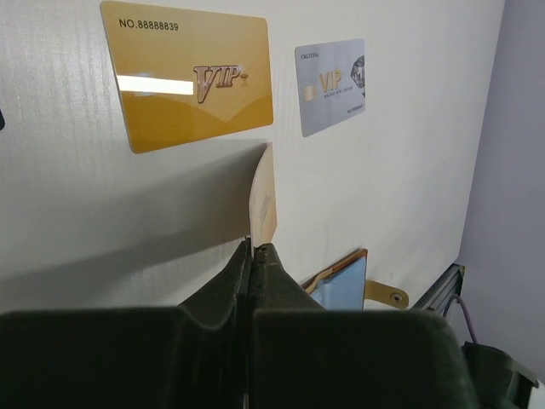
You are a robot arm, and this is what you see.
What depth would a depth sensor at the camera report for the gold credit card @ (x=264, y=198)?
Options: 44 mm | 183 mm | 89 mm
183 mm
What's the distance from my viewpoint to the silvery card @ (x=331, y=85)?
Options: 227 mm | 637 mm | 381 mm
227 mm
Depth estimate for the worktop @ (x=76, y=213), please.
Options: 120 mm | 253 mm
120 mm
